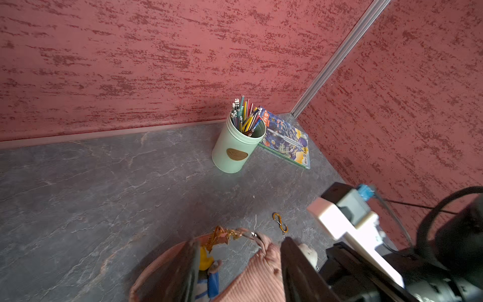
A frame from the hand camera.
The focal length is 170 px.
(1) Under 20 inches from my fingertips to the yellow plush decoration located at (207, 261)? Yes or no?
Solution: Yes
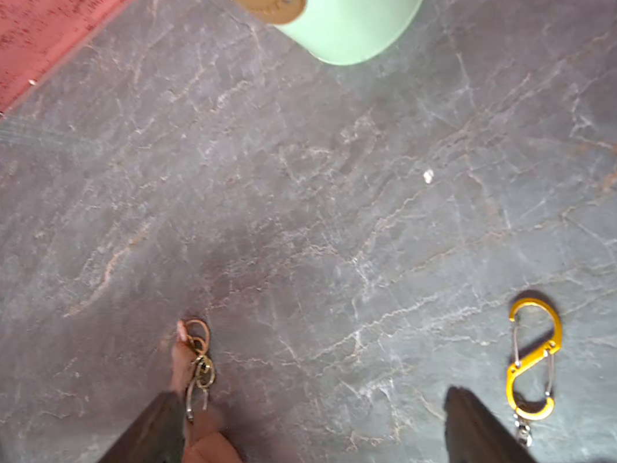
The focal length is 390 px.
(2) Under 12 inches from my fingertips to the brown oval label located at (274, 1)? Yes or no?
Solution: Yes
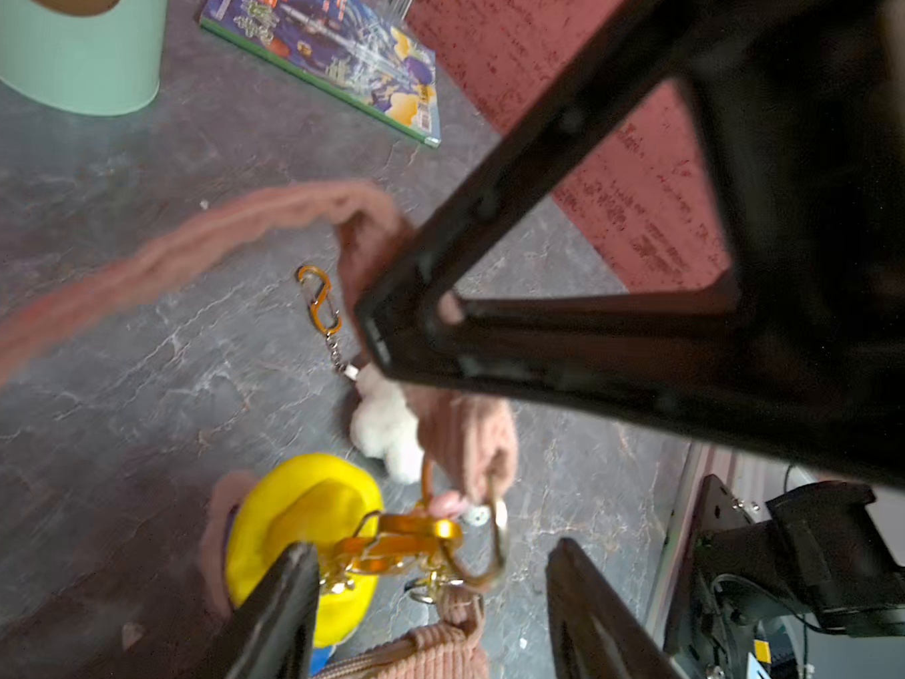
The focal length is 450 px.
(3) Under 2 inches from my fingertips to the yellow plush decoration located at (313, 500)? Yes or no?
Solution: No
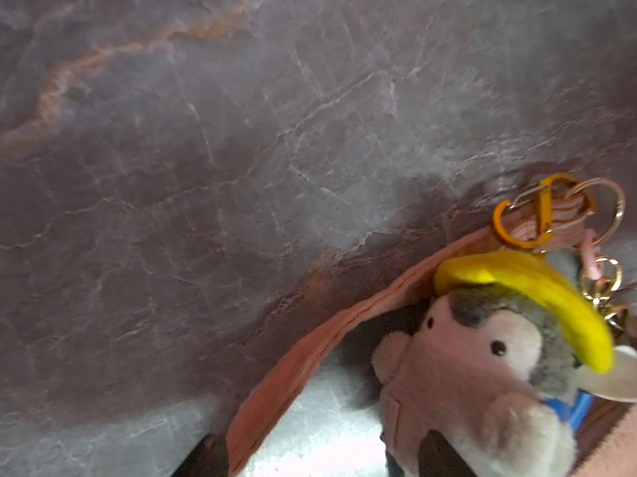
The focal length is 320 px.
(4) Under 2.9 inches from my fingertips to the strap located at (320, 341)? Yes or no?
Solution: Yes
